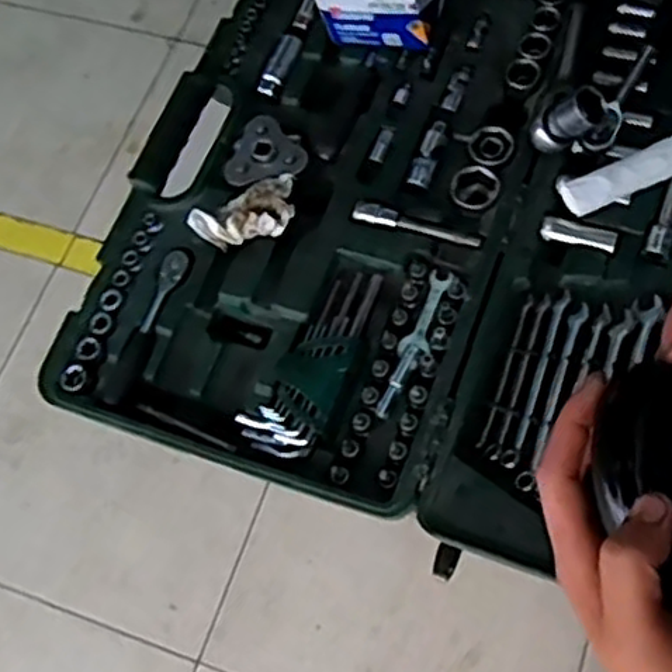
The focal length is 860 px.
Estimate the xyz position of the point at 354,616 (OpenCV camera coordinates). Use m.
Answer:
(0.034, 0.481, 1.484)

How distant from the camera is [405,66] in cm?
81.4

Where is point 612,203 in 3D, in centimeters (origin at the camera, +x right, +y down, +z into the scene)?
(23.3, -11.2, 70.8)

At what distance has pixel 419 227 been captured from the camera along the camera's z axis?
28.99 inches

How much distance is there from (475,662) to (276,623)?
346 millimetres

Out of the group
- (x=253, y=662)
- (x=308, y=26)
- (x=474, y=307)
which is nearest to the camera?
(x=474, y=307)

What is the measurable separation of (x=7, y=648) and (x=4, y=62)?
1.306 metres

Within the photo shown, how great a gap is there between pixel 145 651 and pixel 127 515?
236 millimetres

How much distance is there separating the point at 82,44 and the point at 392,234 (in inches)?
61.94

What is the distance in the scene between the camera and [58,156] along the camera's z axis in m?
1.977

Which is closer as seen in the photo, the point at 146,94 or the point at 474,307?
the point at 474,307

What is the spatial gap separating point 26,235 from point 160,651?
89.6 cm

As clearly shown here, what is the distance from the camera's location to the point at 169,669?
151.3 centimetres

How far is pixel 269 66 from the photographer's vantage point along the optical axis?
2.714ft

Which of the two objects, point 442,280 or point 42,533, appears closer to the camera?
point 442,280

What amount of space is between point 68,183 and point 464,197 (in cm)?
136.7

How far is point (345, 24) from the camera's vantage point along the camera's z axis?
792mm

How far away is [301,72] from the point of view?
2.714 ft

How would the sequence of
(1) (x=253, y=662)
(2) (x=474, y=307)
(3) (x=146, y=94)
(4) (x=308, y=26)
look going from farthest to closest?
(3) (x=146, y=94), (1) (x=253, y=662), (4) (x=308, y=26), (2) (x=474, y=307)

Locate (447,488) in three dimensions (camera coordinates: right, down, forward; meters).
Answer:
(0.085, 0.115, 0.647)

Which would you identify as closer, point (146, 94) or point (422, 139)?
point (422, 139)

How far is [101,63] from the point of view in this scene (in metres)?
2.032

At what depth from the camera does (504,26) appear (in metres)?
0.790
